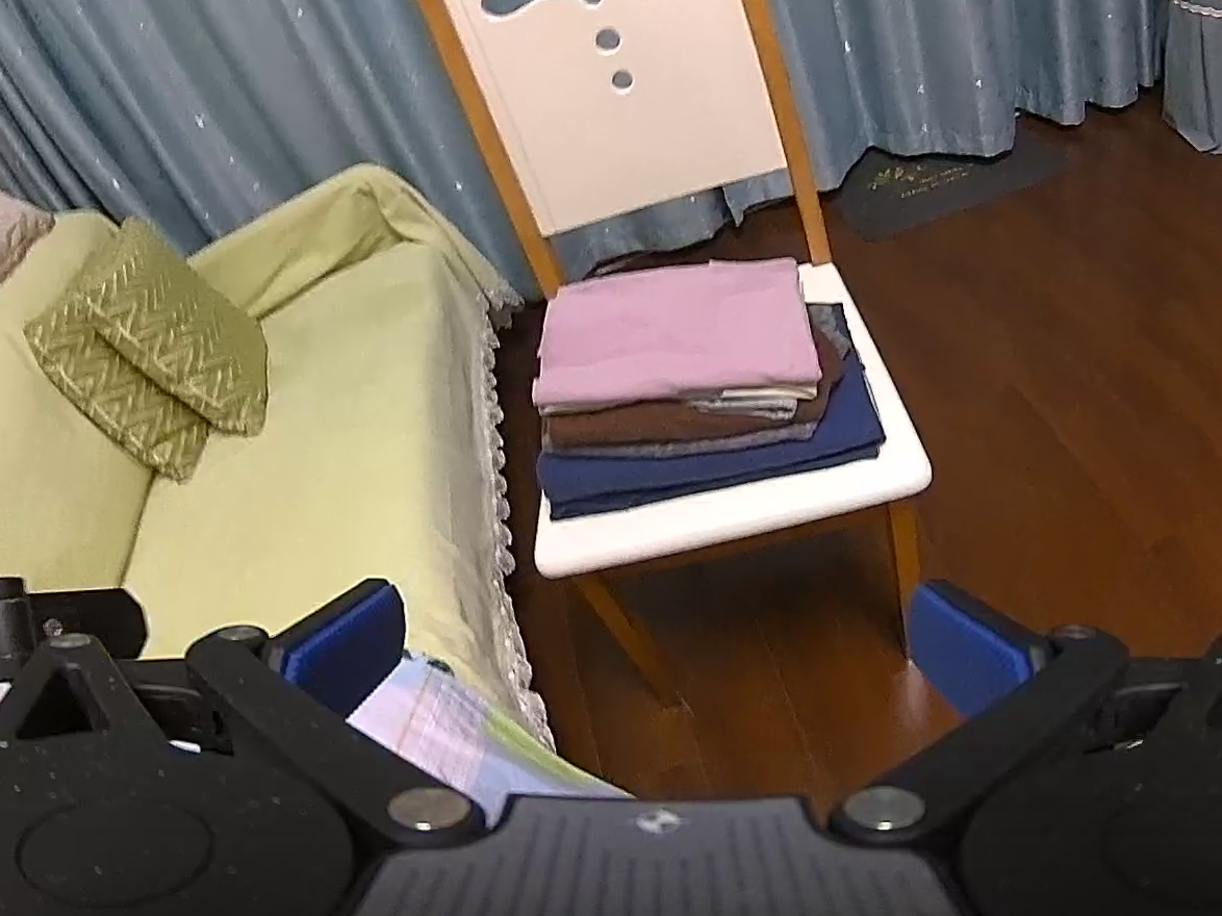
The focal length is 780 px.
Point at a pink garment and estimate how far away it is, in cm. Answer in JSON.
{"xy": [672, 332], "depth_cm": 69.2}
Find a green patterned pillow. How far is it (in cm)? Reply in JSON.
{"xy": [175, 327], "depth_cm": 96.6}
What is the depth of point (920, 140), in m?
1.659
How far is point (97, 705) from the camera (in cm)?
6.3
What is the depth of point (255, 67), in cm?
122.4
